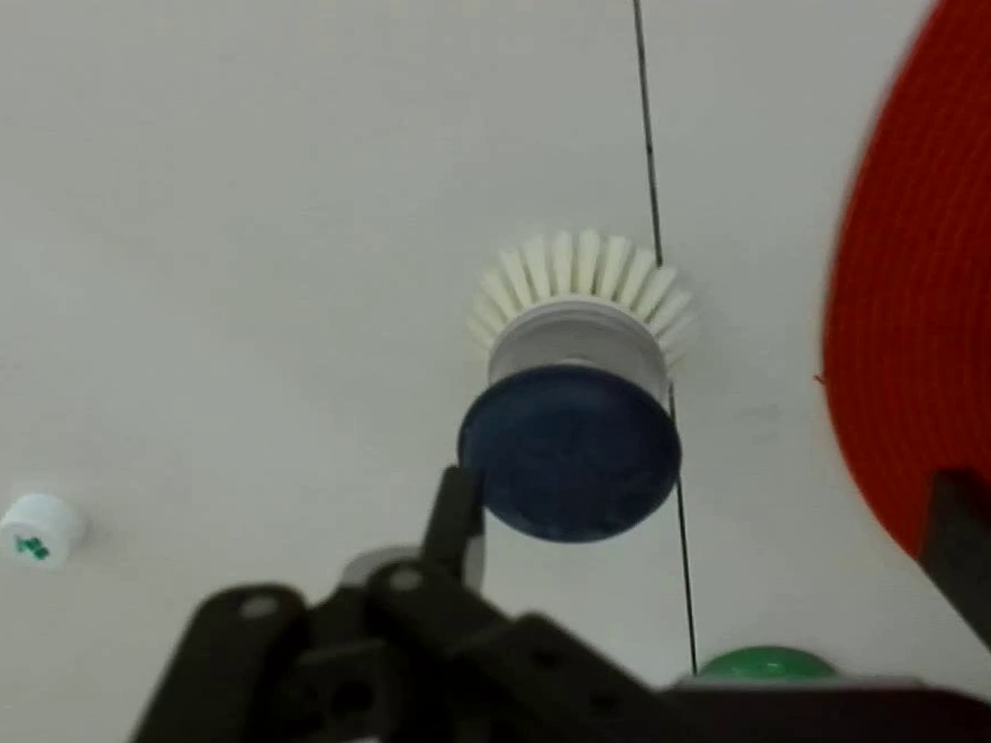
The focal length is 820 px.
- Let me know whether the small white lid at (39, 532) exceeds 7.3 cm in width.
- No.
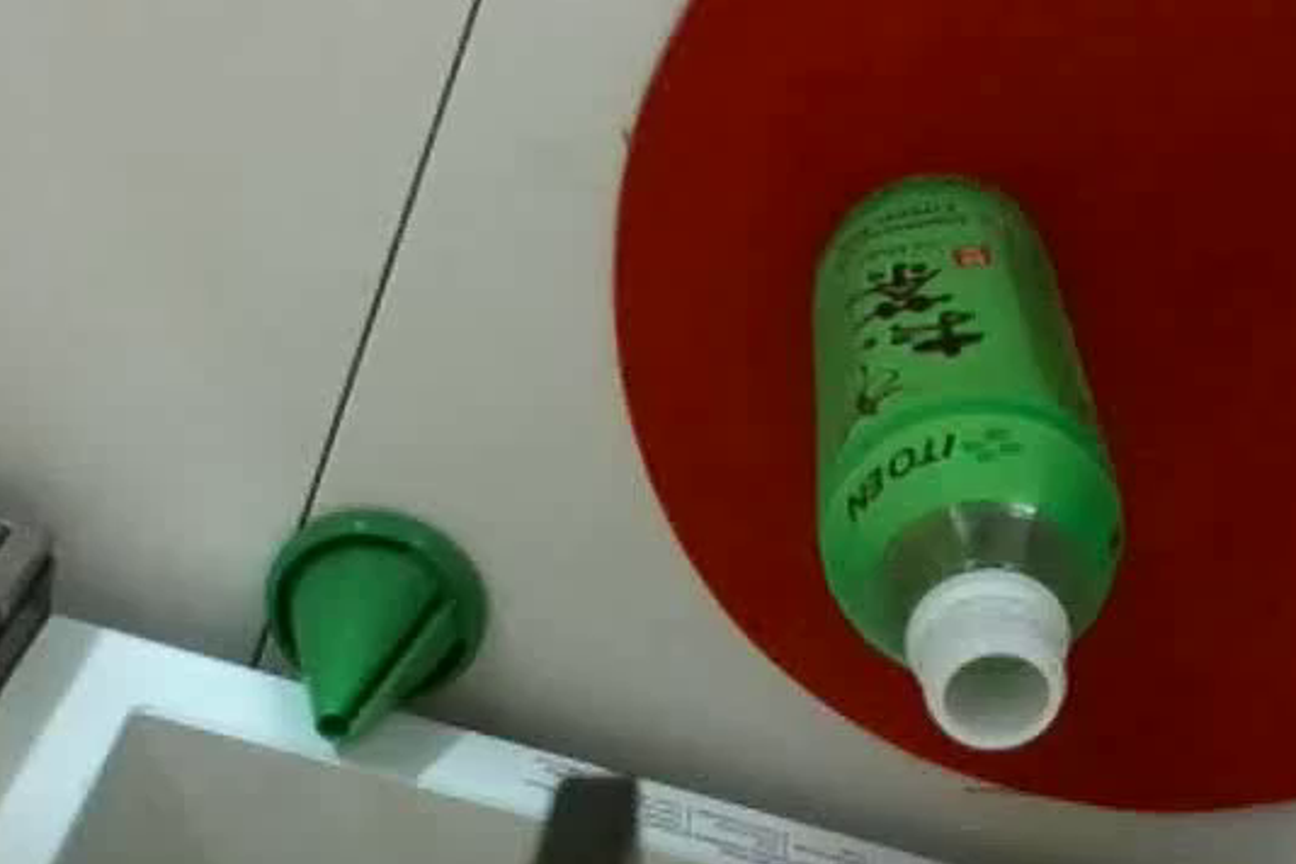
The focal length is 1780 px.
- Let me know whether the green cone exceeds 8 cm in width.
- No.
